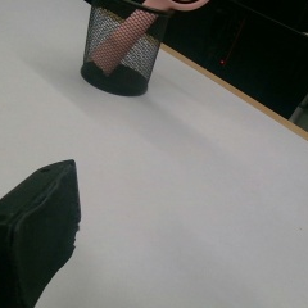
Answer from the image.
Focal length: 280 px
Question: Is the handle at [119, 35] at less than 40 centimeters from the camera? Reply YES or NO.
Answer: YES.

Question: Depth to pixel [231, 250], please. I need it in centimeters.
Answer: Approximately 19.2 centimeters.

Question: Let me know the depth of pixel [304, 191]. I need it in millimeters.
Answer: Approximately 280 millimeters.

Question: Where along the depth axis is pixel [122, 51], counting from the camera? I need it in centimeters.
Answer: Approximately 29.6 centimeters.

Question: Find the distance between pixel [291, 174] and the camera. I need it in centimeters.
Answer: Approximately 30.2 centimeters.

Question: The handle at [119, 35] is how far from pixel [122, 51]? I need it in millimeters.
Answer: Approximately 17 millimeters.

